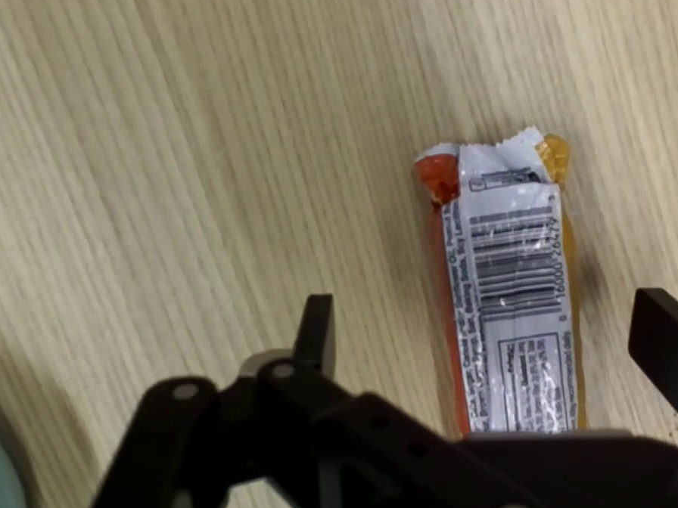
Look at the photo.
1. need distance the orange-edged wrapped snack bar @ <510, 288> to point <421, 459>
9.0 cm.
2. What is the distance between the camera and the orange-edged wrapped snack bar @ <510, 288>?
15.9 cm.
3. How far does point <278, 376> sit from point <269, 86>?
11.0 cm.
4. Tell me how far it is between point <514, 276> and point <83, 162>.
15.0 cm.
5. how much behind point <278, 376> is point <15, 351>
10.2 cm.
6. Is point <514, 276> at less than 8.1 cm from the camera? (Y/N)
N.
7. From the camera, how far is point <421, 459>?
8.0 cm.
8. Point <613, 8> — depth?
16.7 cm.
